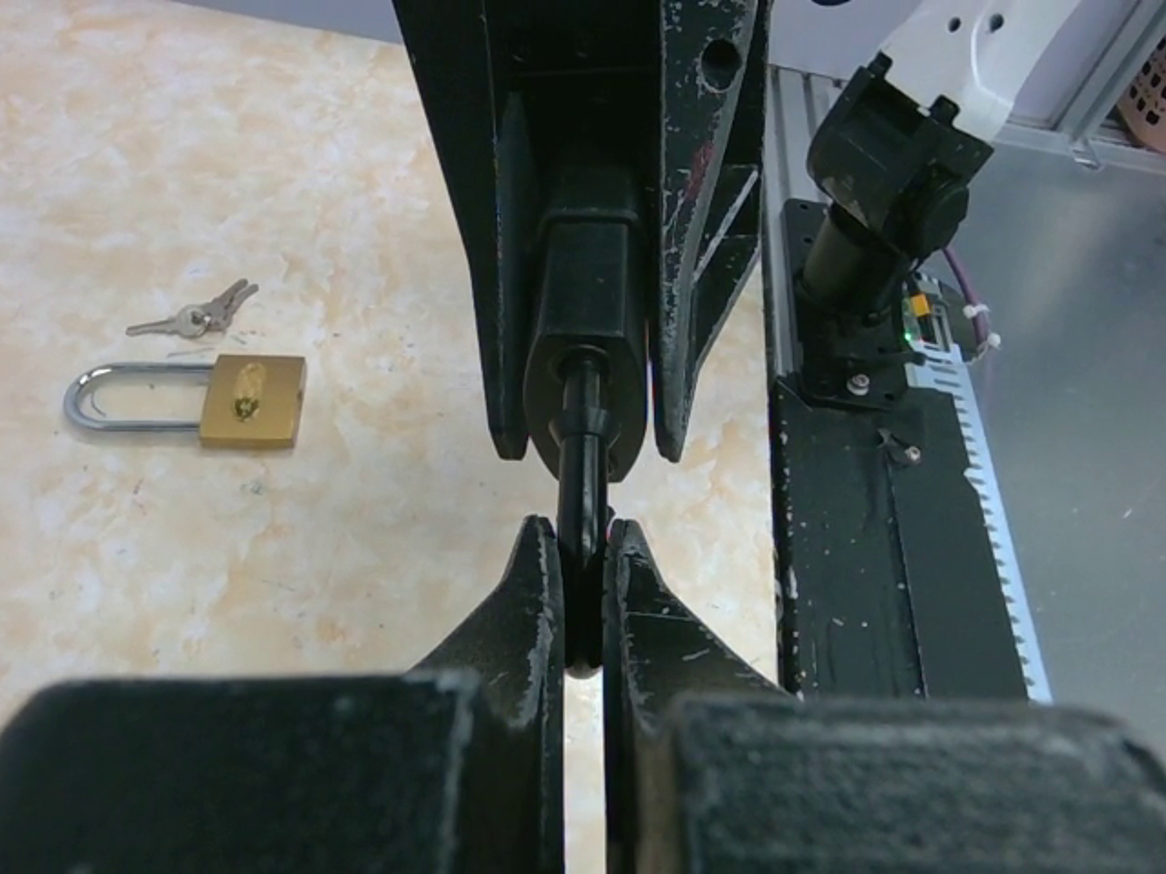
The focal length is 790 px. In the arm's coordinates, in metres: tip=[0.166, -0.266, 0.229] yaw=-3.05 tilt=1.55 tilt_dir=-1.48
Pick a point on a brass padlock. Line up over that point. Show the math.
Brass padlock: pixel (250, 414)
Going straight down, the gripper lands at: (588, 539)
Error right in the image ≈ -0.158 m
Error up in the image ≈ 0.181 m
Image right, in the arm's axes = (cos(yaw), sin(yaw)) = (cos(-3.05), sin(-3.05)) = (-0.996, -0.091)
Image up, in the arm's axes = (-sin(yaw), cos(yaw)) = (0.091, -0.996)
Move = error right × image right + error up × image up = -0.158 × (-0.996, -0.091) + 0.181 × (0.091, -0.996) = (0.174, -0.166) m
New position = tip + move = (0.166, -0.266) + (0.174, -0.166) = (0.340, -0.432) m
Distance to move = √(0.174² + (-0.166)²) = 0.240 m
Lined up before the move (within 0.02 m)? 0.240 ≥ 0.02, so no
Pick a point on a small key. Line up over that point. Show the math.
Small key: pixel (192, 319)
Going straight down, the gripper lands at: (588, 539)
Error right in the image ≈ -0.211 m
Error up in the image ≈ 0.250 m
Image right, in the arm's axes = (cos(yaw), sin(yaw)) = (cos(-3.05), sin(-3.05)) = (-0.996, -0.091)
Image up, in the arm's axes = (-sin(yaw), cos(yaw)) = (0.091, -0.996)
Move = error right × image right + error up × image up = -0.211 × (-0.996, -0.091) + 0.250 × (0.091, -0.996) = (0.233, -0.230) m
New position = tip + move = (0.166, -0.266) + (0.233, -0.230) = (0.399, -0.496) m
Distance to move = √(0.233² + (-0.230)²) = 0.327 m
Lined up before the move (within 0.02 m)? 0.327 ≥ 0.02, so no
